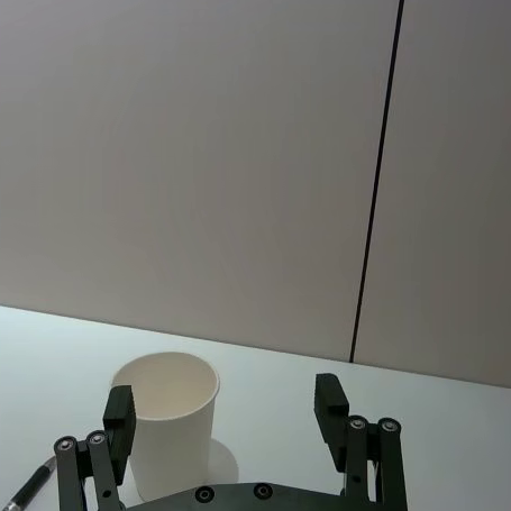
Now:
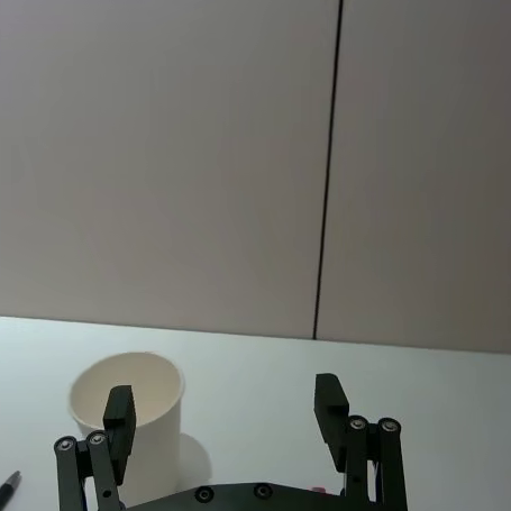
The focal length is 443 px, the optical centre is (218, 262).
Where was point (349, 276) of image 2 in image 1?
[392, 300]
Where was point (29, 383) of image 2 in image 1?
[72, 376]
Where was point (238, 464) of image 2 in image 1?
[266, 475]
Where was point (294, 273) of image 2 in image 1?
[336, 292]
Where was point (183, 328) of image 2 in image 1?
[222, 339]
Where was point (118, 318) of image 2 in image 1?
[160, 323]
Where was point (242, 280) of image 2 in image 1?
[283, 295]
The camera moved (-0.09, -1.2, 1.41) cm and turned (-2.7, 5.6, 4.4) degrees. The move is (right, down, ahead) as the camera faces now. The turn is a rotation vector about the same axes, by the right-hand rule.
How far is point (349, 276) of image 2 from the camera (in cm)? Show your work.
Same point in image 1: (392, 300)
Lens distortion: small
Corrected for the turn = (392, 300) rotated by (2.7, -5.6, -4.4) degrees = (345, 267)
Shift in y = 267 - 276 = -9 px, too small to triangulate
Estimated depth ≈ 57.0 cm
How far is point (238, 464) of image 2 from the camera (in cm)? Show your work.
Same point in image 1: (266, 475)
Lens distortion: small
Corrected for the turn = (266, 475) rotated by (2.7, -5.6, -4.4) degrees = (237, 446)
Shift in y = 446 - 464 = -18 px
Pixels from centre = 446 - 262 = 184 px
Depth = (focal length · move down - pixels from centre · move ahead) / shift = (443 · (-1.2) - 184 · 1.41) / (-18) = (-531.6 - 259.44) / (-18) = -791.04 / (-18) = 43.9 cm
